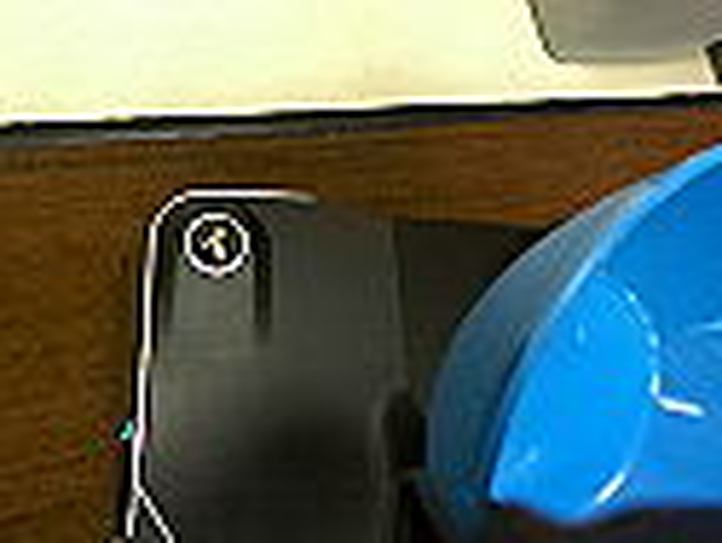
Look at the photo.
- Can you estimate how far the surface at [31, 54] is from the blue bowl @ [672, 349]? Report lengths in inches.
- 34.3 inches
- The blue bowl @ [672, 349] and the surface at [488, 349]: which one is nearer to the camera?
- The surface at [488, 349]
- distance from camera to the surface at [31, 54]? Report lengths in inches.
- 29.0 inches
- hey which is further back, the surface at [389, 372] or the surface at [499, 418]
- The surface at [389, 372]
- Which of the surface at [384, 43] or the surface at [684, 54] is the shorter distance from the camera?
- The surface at [384, 43]
